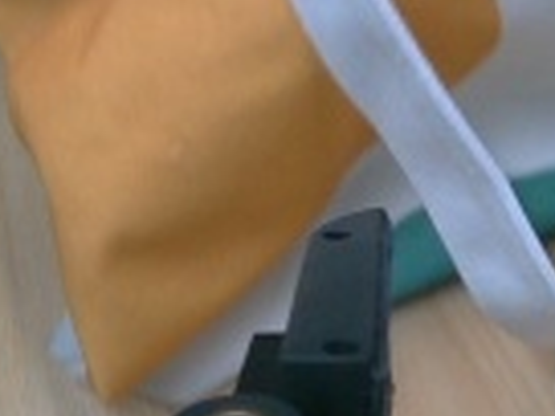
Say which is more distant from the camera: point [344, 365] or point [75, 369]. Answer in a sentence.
Between point [344, 365] and point [75, 369], the more distant from the lens is point [75, 369].

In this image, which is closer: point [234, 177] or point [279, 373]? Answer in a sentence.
From the camera's viewpoint, the closer of point [234, 177] and point [279, 373] is point [279, 373].

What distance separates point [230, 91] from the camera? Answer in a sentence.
The z-distance from the camera to point [230, 91] is 0.211 m.

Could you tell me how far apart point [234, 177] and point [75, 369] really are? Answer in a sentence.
The actual distance between point [234, 177] and point [75, 369] is close to 0.088 m.

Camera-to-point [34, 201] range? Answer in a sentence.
The depth of point [34, 201] is 0.328 m.

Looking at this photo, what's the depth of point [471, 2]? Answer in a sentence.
The camera is separated from point [471, 2] by 0.202 m.

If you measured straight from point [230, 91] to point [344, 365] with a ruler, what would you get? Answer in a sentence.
The distance from point [230, 91] to point [344, 365] is 0.141 m.

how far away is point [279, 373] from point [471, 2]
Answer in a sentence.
The distance separating point [471, 2] and point [279, 373] is roughly 0.146 m.

